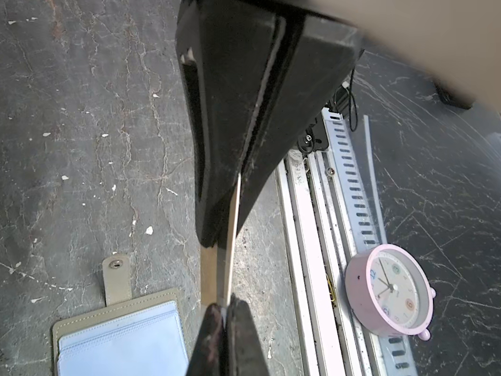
gripper aperture needed for the pink clock at 391,294? Roughly is fine.
0.10 metres
i need the depth for the pink clock at 391,294
Roughly is fine.
0.34 metres
